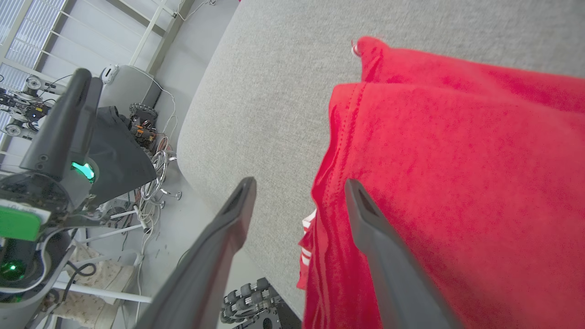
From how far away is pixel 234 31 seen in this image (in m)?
0.363

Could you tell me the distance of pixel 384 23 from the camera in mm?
161

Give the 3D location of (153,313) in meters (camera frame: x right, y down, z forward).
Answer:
(-0.032, 0.035, 0.051)

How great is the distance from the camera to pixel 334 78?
0.182 metres

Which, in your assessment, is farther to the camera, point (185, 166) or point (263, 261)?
point (185, 166)

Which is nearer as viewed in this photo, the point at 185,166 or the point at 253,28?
the point at 253,28

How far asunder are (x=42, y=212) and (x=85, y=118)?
7.9cm

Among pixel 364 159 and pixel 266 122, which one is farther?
pixel 266 122

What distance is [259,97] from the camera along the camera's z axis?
0.843 ft

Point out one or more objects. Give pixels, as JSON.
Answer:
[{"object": "red garment", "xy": [456, 160]}]

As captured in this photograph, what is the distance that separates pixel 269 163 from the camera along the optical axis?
22.3 centimetres

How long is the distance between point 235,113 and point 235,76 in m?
0.061

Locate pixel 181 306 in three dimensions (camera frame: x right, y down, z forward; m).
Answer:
(-0.026, 0.034, 0.052)

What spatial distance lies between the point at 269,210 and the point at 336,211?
10.1 centimetres

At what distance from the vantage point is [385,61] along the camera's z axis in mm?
132

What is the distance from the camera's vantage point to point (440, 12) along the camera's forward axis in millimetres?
134

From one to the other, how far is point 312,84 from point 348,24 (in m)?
0.056

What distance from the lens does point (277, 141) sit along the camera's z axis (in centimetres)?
21.9
